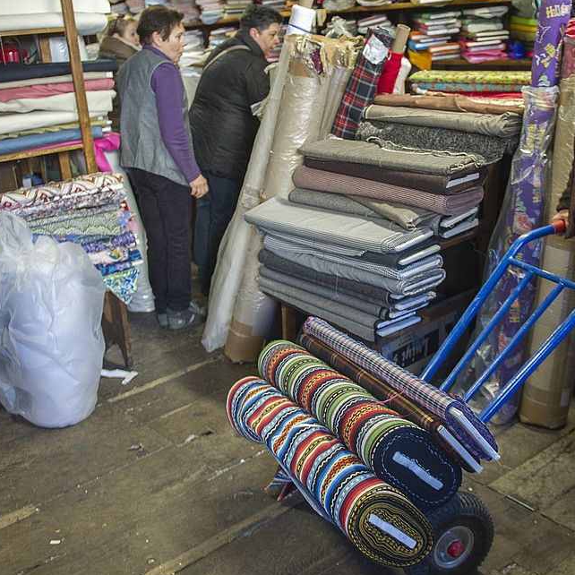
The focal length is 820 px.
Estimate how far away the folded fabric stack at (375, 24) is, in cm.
564.1
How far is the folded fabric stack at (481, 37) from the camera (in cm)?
508.2
